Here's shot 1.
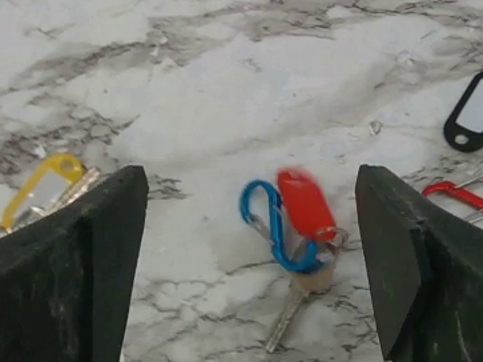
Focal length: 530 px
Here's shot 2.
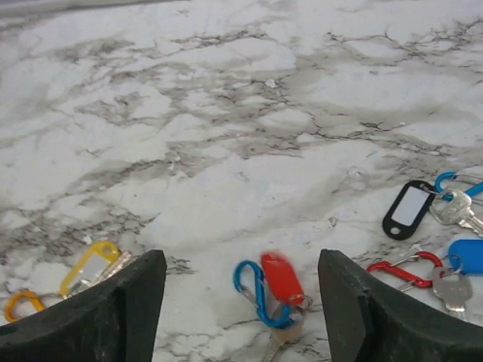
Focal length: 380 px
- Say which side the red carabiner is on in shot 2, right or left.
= right
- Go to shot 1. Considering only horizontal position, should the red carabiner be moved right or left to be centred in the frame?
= left
